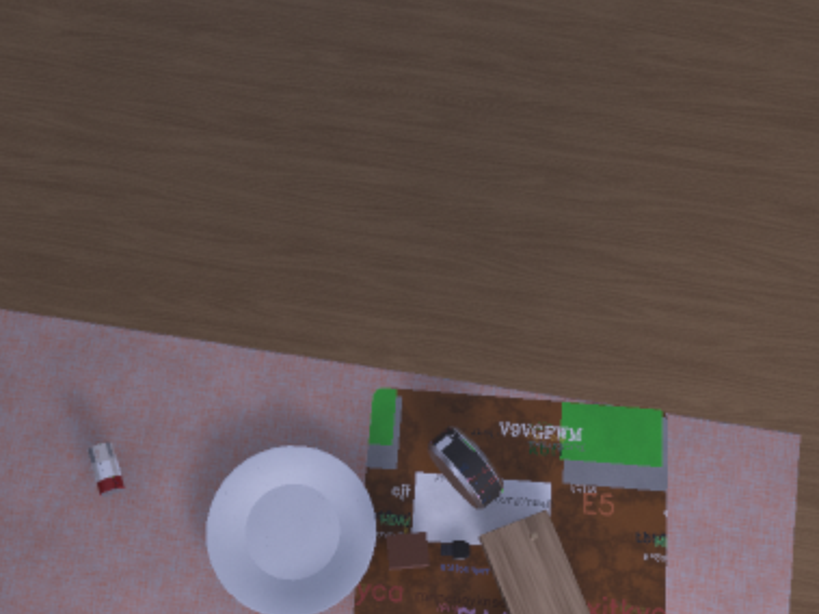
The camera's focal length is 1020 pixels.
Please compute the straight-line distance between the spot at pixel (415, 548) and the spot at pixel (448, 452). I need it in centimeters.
10.0cm.

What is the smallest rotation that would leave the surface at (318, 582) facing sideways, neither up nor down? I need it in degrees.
68°.

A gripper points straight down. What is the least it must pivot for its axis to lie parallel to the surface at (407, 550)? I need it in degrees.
90°.

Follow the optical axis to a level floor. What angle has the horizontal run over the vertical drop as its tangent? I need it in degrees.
17°.

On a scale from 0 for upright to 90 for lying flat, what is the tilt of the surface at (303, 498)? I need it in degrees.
89°.

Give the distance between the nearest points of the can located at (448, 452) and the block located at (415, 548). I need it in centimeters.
5.4cm.

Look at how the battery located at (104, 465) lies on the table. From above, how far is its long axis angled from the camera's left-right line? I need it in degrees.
71°.

